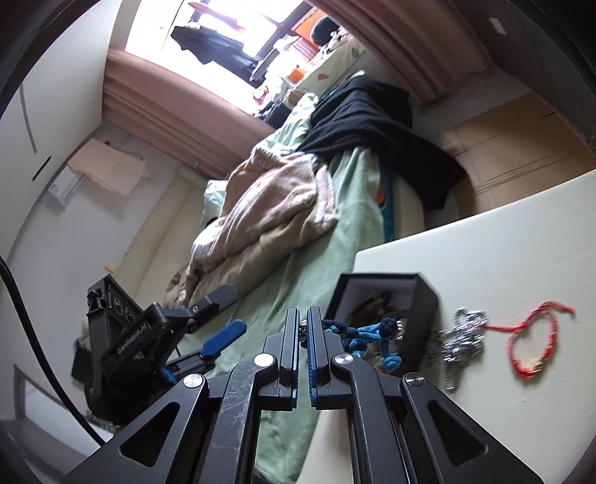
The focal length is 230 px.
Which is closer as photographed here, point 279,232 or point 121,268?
point 279,232

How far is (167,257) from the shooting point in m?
1.82

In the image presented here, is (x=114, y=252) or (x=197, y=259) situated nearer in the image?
(x=197, y=259)

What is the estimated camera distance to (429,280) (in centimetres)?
22.1

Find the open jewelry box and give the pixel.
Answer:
[425,298]

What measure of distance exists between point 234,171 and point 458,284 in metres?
0.70

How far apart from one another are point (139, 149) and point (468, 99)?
2.84 metres

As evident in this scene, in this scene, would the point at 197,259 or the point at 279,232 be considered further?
the point at 197,259

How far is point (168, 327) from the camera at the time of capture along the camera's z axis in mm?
122

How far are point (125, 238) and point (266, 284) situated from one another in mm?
1888

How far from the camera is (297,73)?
137.2cm

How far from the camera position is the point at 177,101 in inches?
52.23

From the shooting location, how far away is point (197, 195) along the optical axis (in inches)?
84.21

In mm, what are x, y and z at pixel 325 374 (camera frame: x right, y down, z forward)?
(9, 43, 75)

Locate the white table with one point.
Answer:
(522, 242)

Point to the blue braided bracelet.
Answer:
(367,330)

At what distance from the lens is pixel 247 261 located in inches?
20.99

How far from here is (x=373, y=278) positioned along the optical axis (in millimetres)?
229

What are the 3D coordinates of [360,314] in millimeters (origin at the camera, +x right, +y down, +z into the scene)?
(68, 67, 254)

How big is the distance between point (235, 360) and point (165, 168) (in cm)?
229.4
